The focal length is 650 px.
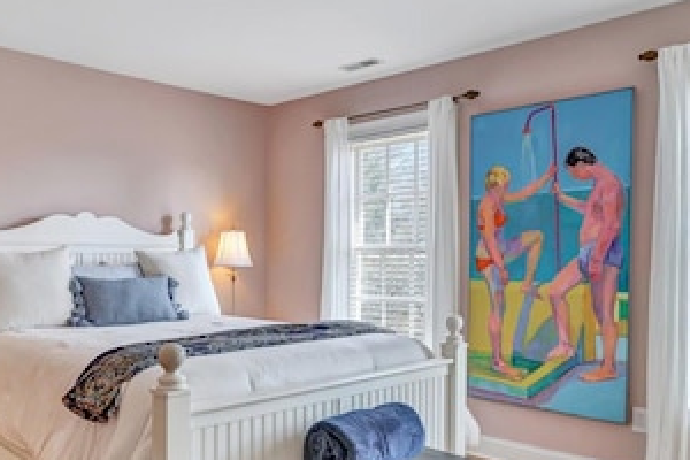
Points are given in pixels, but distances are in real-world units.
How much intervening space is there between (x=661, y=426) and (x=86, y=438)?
264 centimetres

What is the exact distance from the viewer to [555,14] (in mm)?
3566

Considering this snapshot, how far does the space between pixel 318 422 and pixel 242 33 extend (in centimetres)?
229

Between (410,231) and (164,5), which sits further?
(410,231)

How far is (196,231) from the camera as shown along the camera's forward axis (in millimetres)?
4698

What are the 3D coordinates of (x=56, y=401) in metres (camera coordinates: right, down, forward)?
(-1.10, 0.65, 2.32)

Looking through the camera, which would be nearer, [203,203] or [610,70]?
[610,70]

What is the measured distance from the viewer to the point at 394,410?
2310 millimetres

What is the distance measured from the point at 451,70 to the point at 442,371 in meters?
2.11

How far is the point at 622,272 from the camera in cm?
350

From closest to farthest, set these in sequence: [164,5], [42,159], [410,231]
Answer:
[164,5] → [42,159] → [410,231]

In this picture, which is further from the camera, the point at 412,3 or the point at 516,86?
the point at 516,86

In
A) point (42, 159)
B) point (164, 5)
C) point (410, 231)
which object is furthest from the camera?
point (410, 231)

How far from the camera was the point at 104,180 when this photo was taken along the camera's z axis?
4128mm

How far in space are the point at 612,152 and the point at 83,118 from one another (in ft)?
10.1

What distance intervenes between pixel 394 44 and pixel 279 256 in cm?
198

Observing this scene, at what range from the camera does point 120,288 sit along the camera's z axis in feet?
11.3

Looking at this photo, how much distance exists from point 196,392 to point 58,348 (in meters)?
0.93

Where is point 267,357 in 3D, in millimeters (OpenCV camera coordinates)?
(-285, 461, 2282)

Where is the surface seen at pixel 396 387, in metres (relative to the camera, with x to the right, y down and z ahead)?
(0.20, 0.65, 2.68)

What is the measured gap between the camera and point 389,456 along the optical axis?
2.19 m

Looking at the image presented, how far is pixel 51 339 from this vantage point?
2746 mm

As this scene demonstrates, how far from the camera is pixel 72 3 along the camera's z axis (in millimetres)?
3093
